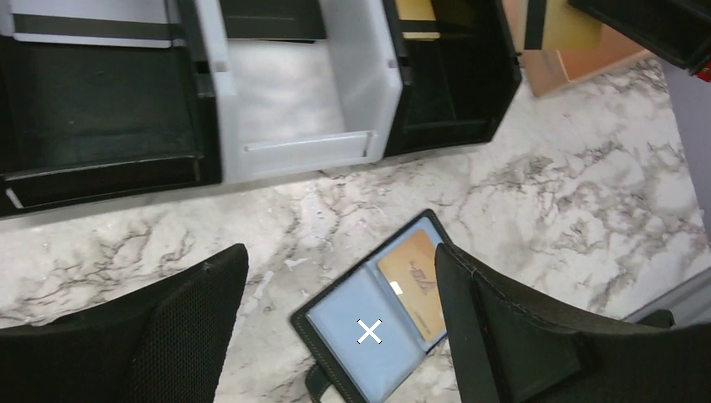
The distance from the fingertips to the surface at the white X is 16.6 cm.
